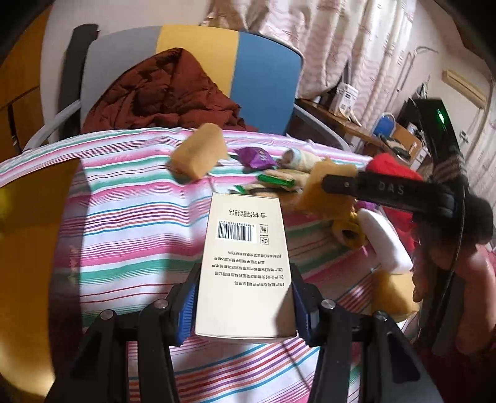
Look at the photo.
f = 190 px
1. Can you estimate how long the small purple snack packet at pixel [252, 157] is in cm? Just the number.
5.8
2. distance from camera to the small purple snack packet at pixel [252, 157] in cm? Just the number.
29.3
